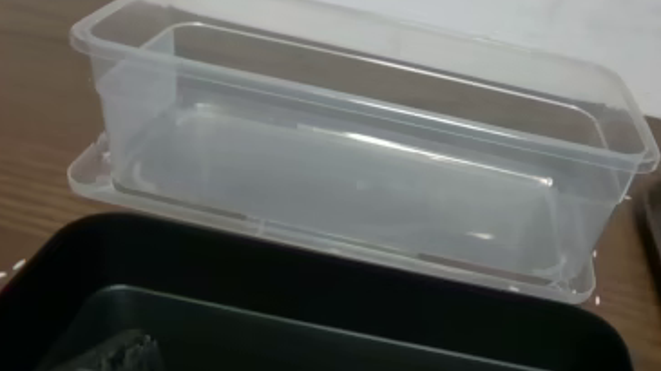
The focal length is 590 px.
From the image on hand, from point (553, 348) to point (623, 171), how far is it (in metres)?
0.098

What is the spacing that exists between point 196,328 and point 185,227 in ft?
0.162

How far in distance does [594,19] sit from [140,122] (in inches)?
16.71

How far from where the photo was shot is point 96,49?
32.1 cm

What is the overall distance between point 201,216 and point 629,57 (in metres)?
0.439

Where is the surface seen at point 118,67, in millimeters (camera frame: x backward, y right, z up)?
(-329, -111, 63)

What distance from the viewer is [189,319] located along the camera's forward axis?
0.994 feet

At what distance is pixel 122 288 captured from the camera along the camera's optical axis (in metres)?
0.312

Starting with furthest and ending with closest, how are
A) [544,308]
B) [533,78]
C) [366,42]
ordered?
[366,42] > [533,78] > [544,308]

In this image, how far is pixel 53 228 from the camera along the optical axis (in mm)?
349

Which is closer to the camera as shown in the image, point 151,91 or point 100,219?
point 100,219

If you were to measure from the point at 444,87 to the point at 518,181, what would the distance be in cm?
11.6

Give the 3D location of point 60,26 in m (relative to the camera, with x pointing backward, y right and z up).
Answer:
(-0.562, -0.240, 0.144)

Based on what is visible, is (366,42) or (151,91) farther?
(366,42)

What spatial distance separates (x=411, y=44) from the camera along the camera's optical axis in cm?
40.2

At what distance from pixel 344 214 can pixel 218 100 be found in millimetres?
98

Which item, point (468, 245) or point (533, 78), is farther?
point (533, 78)

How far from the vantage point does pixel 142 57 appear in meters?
0.318

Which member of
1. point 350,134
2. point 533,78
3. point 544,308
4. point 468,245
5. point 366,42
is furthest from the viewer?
point 366,42

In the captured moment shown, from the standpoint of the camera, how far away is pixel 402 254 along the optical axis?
0.356 meters

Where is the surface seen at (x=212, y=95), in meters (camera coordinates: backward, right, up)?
(-0.328, -0.062, 0.049)

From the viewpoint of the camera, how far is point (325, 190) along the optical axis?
349mm

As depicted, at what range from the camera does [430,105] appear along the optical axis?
0.412m
